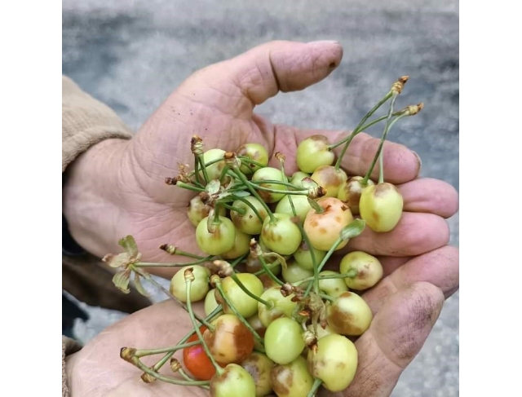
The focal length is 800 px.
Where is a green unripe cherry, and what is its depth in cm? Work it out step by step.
Pixel: (333, 362)
Opposite edges: (331, 333), (336, 390)
Size in the image = sqrt((336 - 331)^2 + (390 - 333)^2) = 57 px
Physical size: about 2.3 cm
Distance = focal length * physical size / size in the image = 800 * 2.3 / 57 = 32.3 cm
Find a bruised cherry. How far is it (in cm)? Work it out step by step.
Pixel: (229, 339)
Opposite edges: (215, 319), (242, 359)
Size in the image = sqrt((242 - 215)^2 + (359 - 319)^2) = 48 px
Physical size: about 2.0 cm
Distance = focal length * physical size / size in the image = 800 * 2.0 / 48 = 33.3 cm
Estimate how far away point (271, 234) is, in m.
0.340
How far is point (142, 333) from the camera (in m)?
0.372
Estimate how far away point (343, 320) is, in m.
0.330
